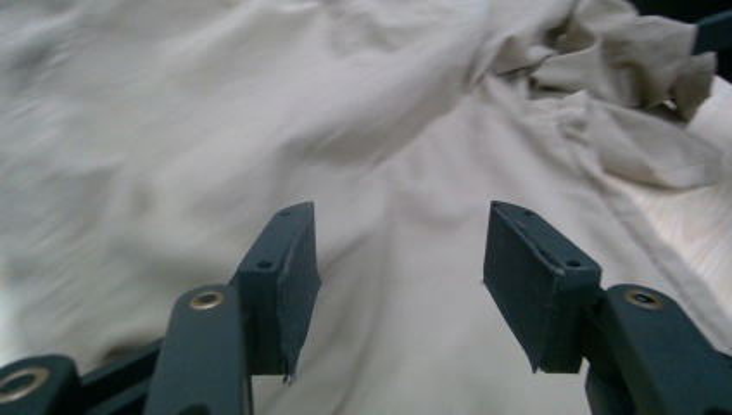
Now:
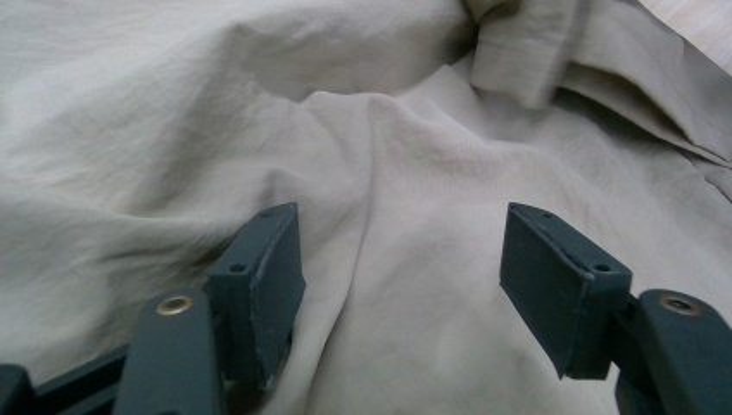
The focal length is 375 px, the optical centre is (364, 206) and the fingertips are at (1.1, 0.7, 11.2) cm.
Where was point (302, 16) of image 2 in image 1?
[335, 126]
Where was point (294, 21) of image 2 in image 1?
[328, 130]
